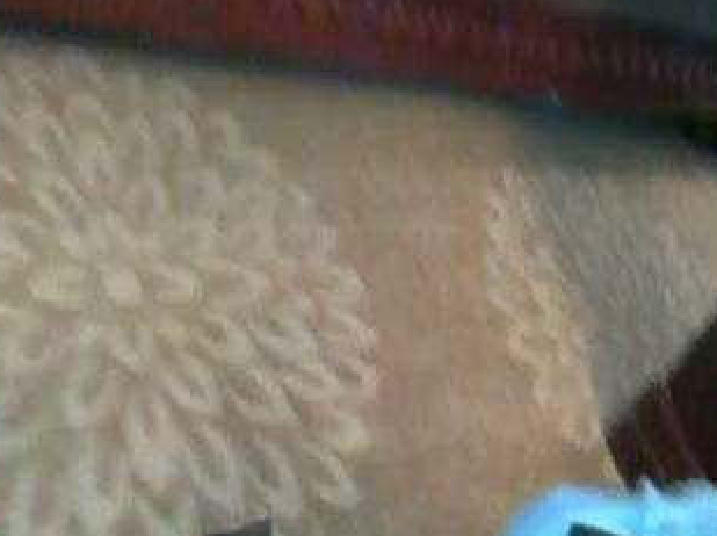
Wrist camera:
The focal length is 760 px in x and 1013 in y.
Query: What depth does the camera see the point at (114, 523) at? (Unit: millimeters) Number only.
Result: 502
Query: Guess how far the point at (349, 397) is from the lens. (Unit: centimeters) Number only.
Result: 64.6
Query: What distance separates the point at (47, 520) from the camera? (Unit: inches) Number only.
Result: 19.1
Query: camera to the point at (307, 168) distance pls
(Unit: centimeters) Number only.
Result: 79.1
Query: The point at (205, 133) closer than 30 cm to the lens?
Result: nope
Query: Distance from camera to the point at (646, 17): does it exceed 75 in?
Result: nope
